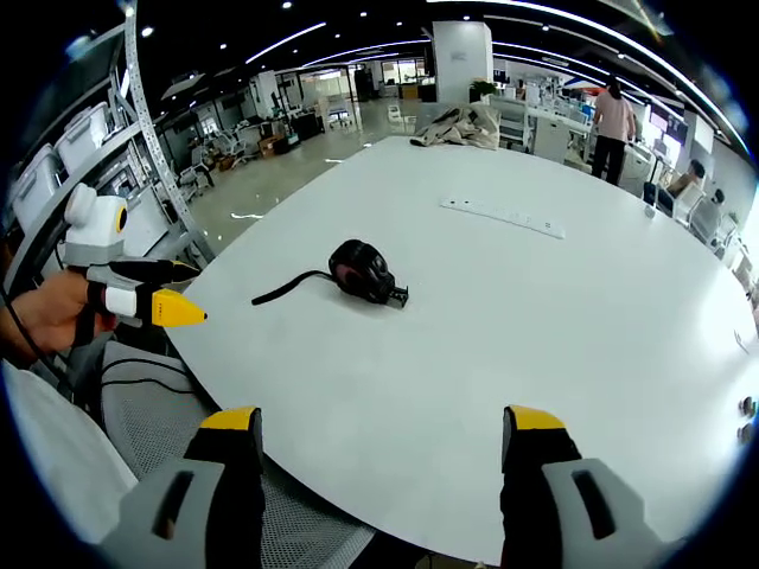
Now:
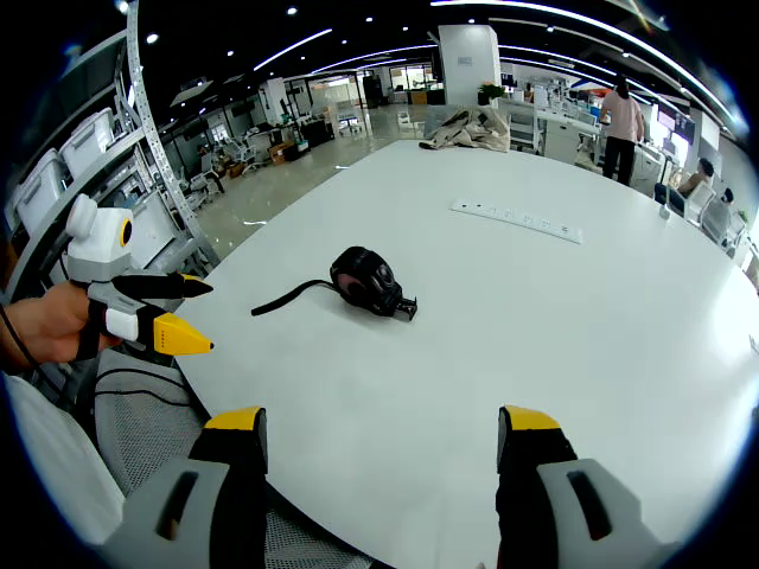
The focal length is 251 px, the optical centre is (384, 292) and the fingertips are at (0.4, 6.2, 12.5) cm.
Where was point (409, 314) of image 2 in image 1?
[401, 302]
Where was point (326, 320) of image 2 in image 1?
[324, 309]
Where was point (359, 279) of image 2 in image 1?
[356, 269]
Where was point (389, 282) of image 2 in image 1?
[384, 272]
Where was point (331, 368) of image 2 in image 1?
[330, 352]
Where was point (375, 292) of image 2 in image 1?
[371, 281]
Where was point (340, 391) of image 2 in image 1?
[339, 374]
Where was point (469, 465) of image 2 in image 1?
[462, 447]
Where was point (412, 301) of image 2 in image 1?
[403, 290]
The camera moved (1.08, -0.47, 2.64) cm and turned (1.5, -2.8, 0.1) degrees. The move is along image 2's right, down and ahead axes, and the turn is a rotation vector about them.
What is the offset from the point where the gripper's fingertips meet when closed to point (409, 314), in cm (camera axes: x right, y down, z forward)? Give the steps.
In image 1: (401, 302)
Lens distortion: small
With the camera's turn undone = (401, 302) rotated by (-1.5, 2.8, -0.1) degrees = (413, 309)
Parallax in y = 309 - 314 = -5 px, too small to triangulate
Estimated depth ≈ 33.0 cm
Right of the camera = (x - centre x) × depth / focal length = (409 - 384) × 33.0 / 251 = 3.3 cm
Down from the camera = (y - centre y) × depth / focal length = (314 - 292) × 33.0 / 251 = 2.9 cm
From the fingertips = (right, down, depth) - fingertips = (3.3, 2.9, 33.0) - (0.4, 6.2, 12.5) = (2.9, -3.3, 20.5) cm
Would the fingertips close on that exact spot? no
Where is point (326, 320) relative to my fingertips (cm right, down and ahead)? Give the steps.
In image 1: (324, 309)
Lens distortion: small
With the camera's turn undone = (324, 309) rotated by (-1.5, 2.8, -0.1) degrees = (337, 315)
Parallax in x = 337 - 326 = 11 px
Pixels from centre = 337 - 384 = -47 px
Depth = (focal length × move right - pixels from centre × move ahead) / parallax = (251 × 1.08 - (-47) × 2.64) / 11 = (271.08 - (-124.08)) / 11 = 395.16 / 11 = 35.9 cm
Right of the camera = (x - centre x) × depth / focal length = (326 - 384) × 35.9 / 251 = -8.3 cm
Down from the camera = (y - centre y) × depth / focal length = (320 - 292) × 35.9 / 251 = 4.0 cm
From the fingertips = (right, down, depth) - fingertips = (-8.3, 4.0, 35.9) - (0.4, 6.2, 12.5) = (-8.7, -2.2, 23.4) cm
Would the fingertips close on that exact spot? no
